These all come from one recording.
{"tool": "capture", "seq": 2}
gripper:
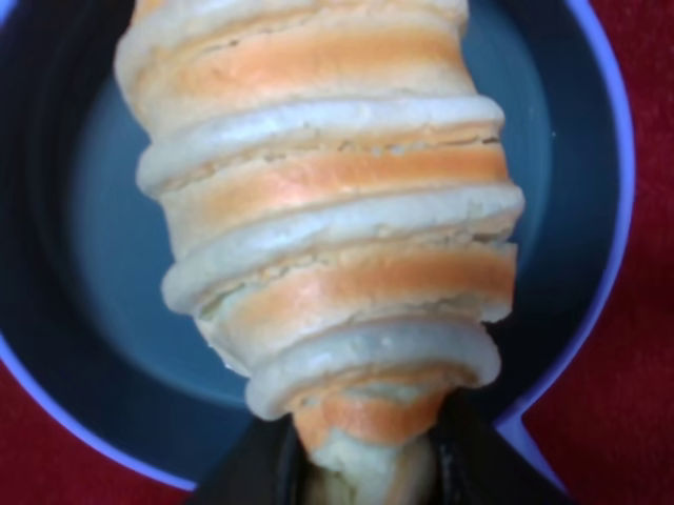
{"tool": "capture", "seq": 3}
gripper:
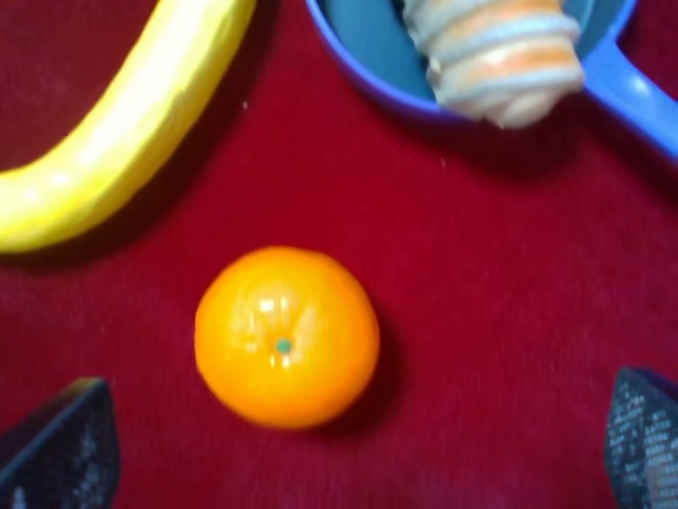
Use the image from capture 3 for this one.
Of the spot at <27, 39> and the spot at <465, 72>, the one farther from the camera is the spot at <27, 39>.
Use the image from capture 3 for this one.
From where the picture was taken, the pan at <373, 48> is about 11.7 inches away.
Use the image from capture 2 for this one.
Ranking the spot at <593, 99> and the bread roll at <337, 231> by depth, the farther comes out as the spot at <593, 99>.
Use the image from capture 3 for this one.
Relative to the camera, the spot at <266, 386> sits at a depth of 9.5 inches.
